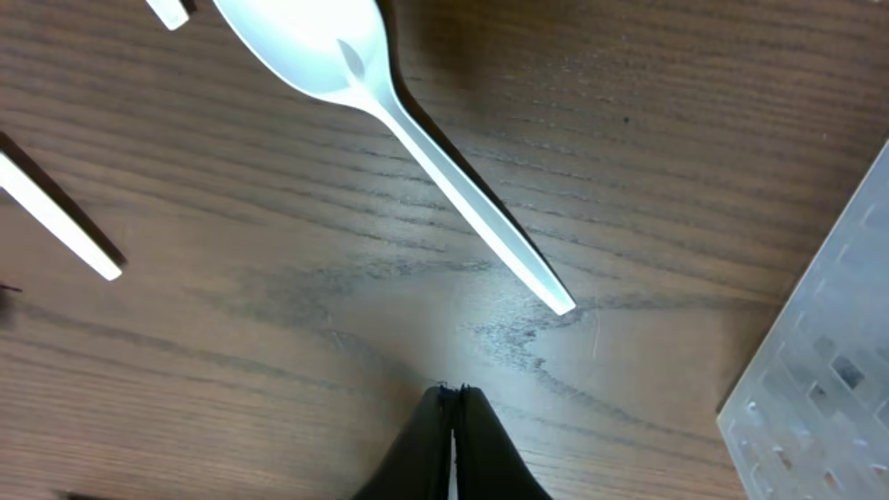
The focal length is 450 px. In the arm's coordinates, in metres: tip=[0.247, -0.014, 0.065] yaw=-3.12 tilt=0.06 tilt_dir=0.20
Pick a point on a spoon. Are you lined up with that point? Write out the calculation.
Spoon: at (316, 39)
Where the gripper would land: (459, 245)
Error right in the picture ≈ -0.043 m
Error up in the picture ≈ 0.069 m
Picture right, in the arm's axes = (cos(yaw), sin(yaw)) = (cos(-3.12), sin(-3.12)) = (-1.000, -0.022)
Picture up, in the arm's axes = (-sin(yaw), cos(yaw)) = (0.022, -1.000)
Move = error right × picture right + error up × picture up = -0.043 × (-1.000, -0.022) + 0.069 × (0.022, -1.000) = (0.045, -0.068) m
New position = tip + move = (0.247, -0.014) + (0.045, -0.068) = (0.292, -0.082) m
Distance to move = √(0.045² + (-0.068)²) = 0.082 m
Lined up (within 0.02 m)? 0.082 ≥ 0.02, so no
